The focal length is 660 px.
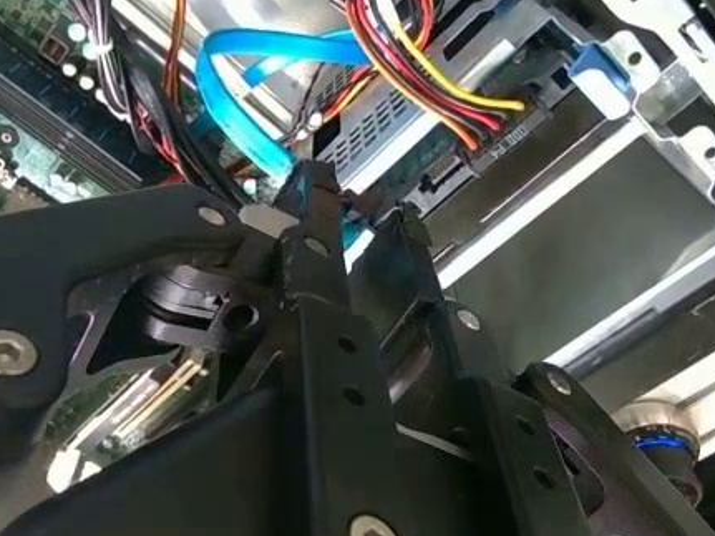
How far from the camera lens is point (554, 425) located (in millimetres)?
112

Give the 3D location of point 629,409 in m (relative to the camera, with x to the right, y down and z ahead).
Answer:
(0.182, 0.095, 0.455)

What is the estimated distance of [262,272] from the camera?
0.115 metres

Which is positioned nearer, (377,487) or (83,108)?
(377,487)

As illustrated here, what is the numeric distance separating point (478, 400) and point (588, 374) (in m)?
0.118

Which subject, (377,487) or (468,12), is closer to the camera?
(377,487)

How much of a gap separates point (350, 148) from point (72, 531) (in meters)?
0.177

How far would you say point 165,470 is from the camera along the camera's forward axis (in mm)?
67

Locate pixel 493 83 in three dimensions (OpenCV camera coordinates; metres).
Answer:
(0.038, -0.052, 0.188)

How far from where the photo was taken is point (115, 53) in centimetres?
23.5

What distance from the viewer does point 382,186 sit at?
196 mm

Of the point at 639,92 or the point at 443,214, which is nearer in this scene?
the point at 639,92

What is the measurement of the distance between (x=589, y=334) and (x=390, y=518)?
149 millimetres

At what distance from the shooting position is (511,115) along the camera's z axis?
17.0 centimetres

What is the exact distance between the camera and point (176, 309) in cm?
10.6

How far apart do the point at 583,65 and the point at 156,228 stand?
0.117m

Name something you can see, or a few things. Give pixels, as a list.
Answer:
- blue disk wire (211, 90)

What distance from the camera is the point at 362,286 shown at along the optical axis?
0.485 feet
